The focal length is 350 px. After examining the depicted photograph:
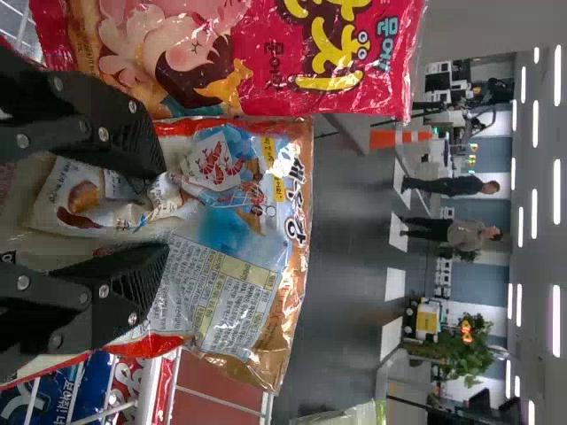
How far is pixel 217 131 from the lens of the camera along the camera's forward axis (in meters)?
0.15

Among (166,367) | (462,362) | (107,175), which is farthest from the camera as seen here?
(462,362)

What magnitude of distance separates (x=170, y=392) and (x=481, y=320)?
22.997 feet

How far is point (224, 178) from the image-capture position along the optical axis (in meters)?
0.15

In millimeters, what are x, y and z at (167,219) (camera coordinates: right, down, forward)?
(-52, 4, 151)

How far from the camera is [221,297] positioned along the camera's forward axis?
0.15 metres

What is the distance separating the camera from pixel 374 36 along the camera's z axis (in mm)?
206

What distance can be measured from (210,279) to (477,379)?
7.04m

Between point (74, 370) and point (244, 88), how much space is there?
212 millimetres

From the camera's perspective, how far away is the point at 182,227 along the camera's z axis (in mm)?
151

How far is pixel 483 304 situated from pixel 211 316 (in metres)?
7.13

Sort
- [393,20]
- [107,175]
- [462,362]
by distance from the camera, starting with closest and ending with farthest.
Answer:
1. [107,175]
2. [393,20]
3. [462,362]

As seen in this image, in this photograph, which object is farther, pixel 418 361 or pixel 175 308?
pixel 418 361

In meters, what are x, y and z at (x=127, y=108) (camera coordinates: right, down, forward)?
(-0.061, -0.039, 0.133)

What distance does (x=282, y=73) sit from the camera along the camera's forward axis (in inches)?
7.81

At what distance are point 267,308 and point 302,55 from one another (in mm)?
140

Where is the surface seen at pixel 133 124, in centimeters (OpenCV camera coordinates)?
(-6.0, -3.4, 13.6)

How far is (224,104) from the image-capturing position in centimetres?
19.7

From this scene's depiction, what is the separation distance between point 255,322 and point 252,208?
0.05 m

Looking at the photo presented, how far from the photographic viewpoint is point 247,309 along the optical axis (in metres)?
0.15

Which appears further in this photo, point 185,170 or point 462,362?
point 462,362

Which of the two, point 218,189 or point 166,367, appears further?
point 166,367

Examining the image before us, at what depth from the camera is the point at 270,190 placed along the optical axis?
0.15 metres
